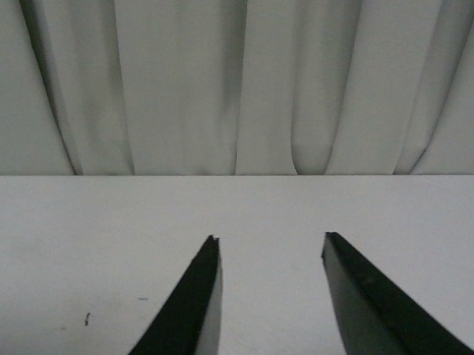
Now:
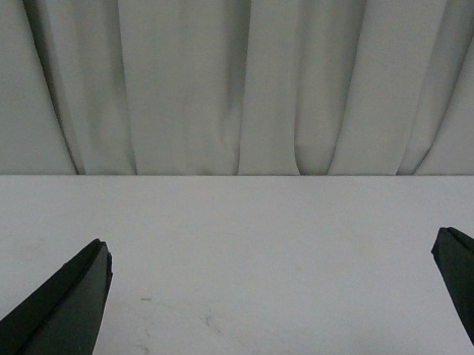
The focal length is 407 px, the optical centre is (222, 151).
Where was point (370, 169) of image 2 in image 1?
[367, 168]
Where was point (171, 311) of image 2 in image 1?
hidden
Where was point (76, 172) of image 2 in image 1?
[74, 172]
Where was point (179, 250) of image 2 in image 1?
[176, 250]
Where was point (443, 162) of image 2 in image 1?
[440, 161]
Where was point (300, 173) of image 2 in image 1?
[297, 173]
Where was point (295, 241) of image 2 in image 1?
[292, 240]
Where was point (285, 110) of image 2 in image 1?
[281, 110]
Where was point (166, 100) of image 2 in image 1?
[163, 100]
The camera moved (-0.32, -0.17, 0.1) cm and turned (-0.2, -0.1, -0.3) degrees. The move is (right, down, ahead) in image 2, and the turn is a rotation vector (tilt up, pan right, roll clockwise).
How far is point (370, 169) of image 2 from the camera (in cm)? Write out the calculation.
Match in image 1: (367, 168)
Lens distortion: small
Without the rotation = (367, 168) rotated by (0.2, 0.1, 0.3) degrees = (368, 167)
Shift in x = 368 - 370 = -2 px, too small to triangulate
Depth by eye: about 57.5 cm
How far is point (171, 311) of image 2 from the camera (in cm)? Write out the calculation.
Match in image 1: hidden, so can't triangulate
Depth by eye: about 39.1 cm
